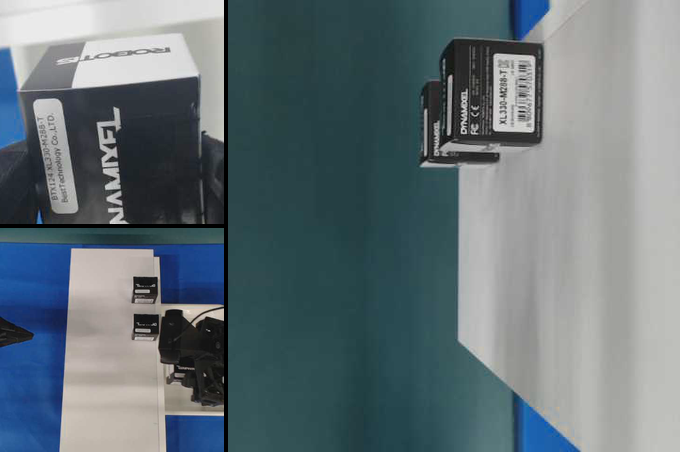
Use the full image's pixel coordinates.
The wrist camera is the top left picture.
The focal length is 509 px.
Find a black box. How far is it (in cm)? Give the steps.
Location: (113, 171)
Edge pixels: (33, 162), (199, 146)
Size in pixels = √((199 - 33)² + (162 - 146)²) = 167 px
Real size ≈ 3.9 cm
Distance from the camera = focal length × real size / size in pixels = 509 × 3.9 / 167 = 11.9 cm
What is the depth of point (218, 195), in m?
0.11
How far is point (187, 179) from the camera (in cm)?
12.8
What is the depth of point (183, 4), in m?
0.24
